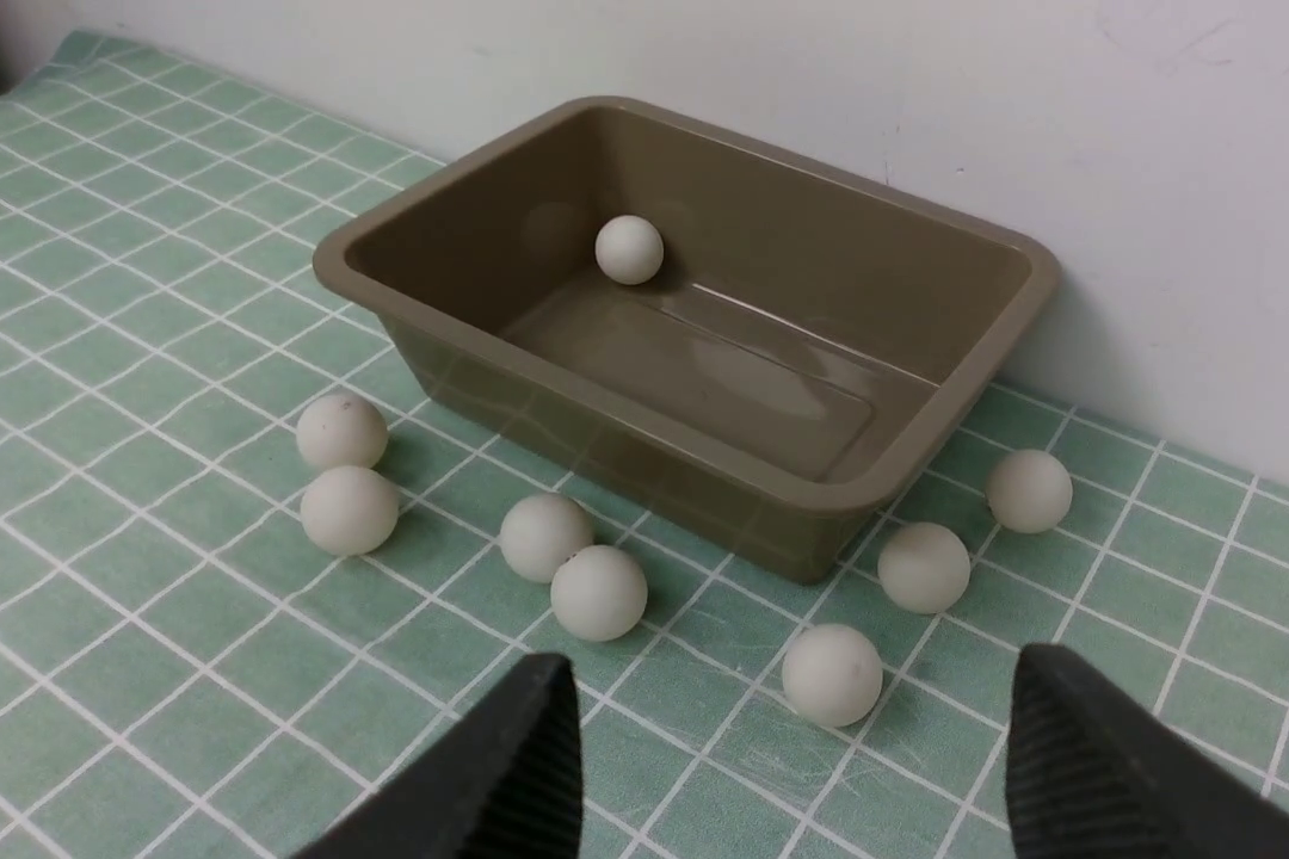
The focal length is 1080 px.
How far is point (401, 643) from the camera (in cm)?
38.9
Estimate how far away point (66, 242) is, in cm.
56.2
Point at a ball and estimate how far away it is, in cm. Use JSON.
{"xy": [1029, 490], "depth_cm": 43.2}
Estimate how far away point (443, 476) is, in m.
0.452
